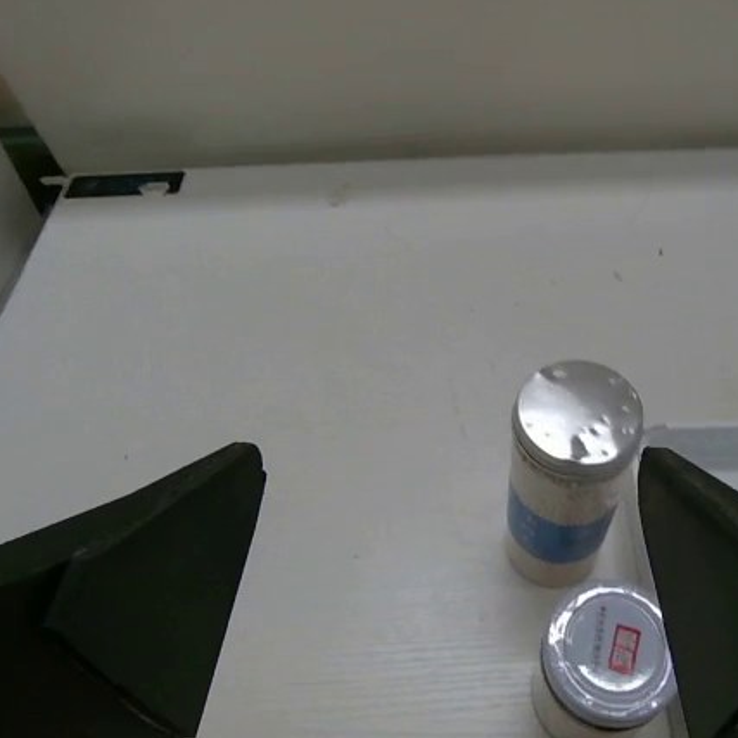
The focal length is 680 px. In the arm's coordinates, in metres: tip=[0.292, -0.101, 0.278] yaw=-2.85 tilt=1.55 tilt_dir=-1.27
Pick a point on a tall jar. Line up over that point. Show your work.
Tall jar: at (578, 412)
Where the gripper would land: (454, 724)
Error right in the picture ≈ 0.054 m
Error up in the picture ≈ 0.099 m
Picture right, in the arm's axes = (cos(yaw), sin(yaw)) = (cos(-2.85), sin(-2.85)) = (-0.958, -0.287)
Picture up, in the arm's axes = (-sin(yaw), cos(yaw)) = (0.287, -0.958)
Move = error right * picture right + error up * picture up = 0.054 * (-0.958, -0.287) + 0.099 * (0.287, -0.958) = (-0.023, -0.110) m
Goal = tip + move = (0.292, -0.101) + (-0.023, -0.110) = (0.269, -0.211) m
Distance to move = sqrt((-0.023)^2 + (-0.110)^2) = 0.112 m
Lined up to begin with (within 0.02 m)? 0.112 >= 0.02, so no
